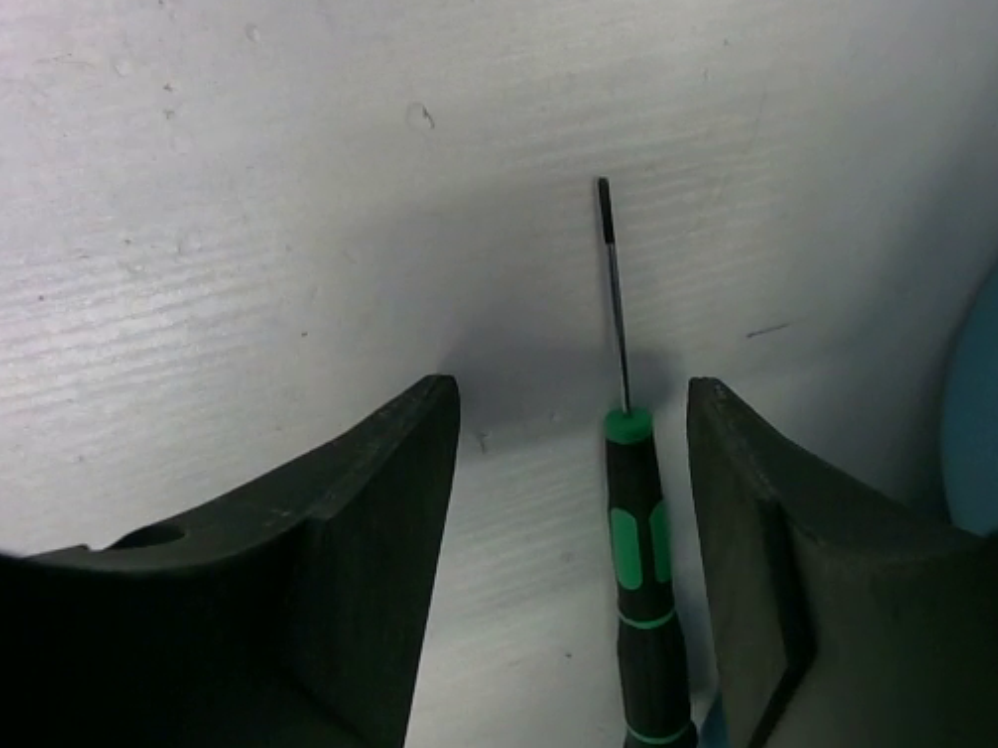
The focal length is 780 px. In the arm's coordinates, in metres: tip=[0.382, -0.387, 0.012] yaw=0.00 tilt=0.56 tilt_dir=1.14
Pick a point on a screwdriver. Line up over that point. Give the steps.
Screwdriver: pixel (649, 637)
Going straight down, the gripper lands at: (566, 383)
Offset right in the image ≈ 0.016 m
Offset up in the image ≈ -0.064 m
Image right, in the arm's axes = (cos(yaw), sin(yaw)) = (cos(0.00), sin(0.00)) = (1.000, 0.000)
Image up, in the arm's axes = (-sin(yaw), cos(yaw)) = (0.000, 1.000)
Move = offset right · image right + offset up · image up = 0.016 · (1.000, 0.000) + (-0.064) · (0.000, 1.000) = (0.016, -0.064) m
Target = tip + move = (0.382, -0.387) + (0.016, -0.064) = (0.398, -0.451) m
Distance to move = √(0.016² + (-0.064)²) = 0.066 m
Lined up before moving (within 0.02 m)? 0.066 ≥ 0.02, so no
